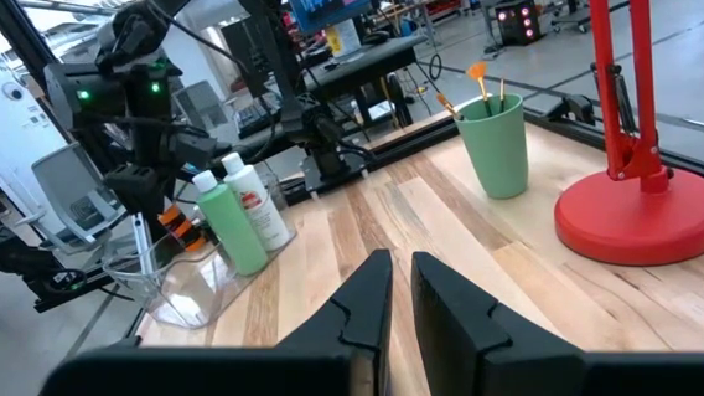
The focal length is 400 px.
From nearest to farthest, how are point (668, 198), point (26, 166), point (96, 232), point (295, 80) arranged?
point (668, 198), point (295, 80), point (96, 232), point (26, 166)

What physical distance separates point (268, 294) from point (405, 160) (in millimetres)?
377

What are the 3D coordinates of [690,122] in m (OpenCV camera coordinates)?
(1.867, -0.416, 2.137)

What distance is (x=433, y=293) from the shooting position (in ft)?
0.27

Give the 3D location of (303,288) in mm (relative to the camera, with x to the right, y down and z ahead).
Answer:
(-64, 120, 539)

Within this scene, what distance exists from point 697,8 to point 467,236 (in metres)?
4.56

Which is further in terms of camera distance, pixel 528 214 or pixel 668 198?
pixel 528 214

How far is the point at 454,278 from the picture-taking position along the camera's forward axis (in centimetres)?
8.5

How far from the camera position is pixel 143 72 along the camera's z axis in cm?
51.7

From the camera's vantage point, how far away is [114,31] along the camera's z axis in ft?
1.63

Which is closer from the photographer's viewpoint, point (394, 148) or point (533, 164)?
point (533, 164)

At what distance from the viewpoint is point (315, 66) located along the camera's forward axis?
1423mm

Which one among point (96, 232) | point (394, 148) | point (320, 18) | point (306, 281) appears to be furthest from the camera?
point (96, 232)

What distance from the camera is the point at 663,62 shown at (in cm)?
289.8

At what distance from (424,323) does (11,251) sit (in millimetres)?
923

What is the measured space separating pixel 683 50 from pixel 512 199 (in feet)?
11.62

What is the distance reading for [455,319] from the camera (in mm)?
68

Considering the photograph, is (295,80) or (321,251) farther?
(295,80)

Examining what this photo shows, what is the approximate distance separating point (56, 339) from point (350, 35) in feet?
8.56

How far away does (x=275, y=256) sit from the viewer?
2.113ft

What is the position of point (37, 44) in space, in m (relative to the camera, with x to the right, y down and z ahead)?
(-0.509, -0.249, 0.671)

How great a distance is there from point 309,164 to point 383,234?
13.55 inches

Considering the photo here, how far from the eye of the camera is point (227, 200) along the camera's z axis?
1.902ft
